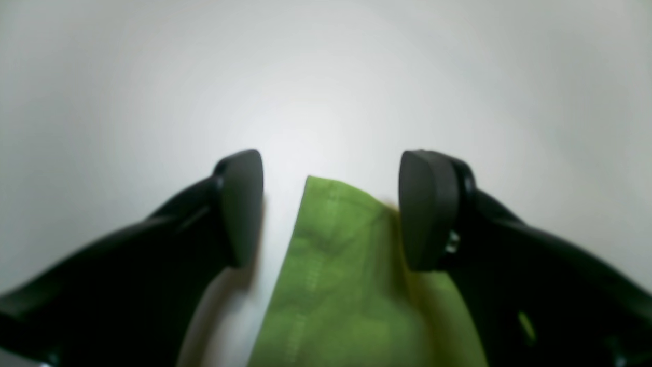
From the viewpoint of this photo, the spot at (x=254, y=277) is 12.9 cm away.
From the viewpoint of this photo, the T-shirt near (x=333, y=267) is 12.5 cm away.
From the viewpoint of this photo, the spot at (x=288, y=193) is 14.4 cm away.
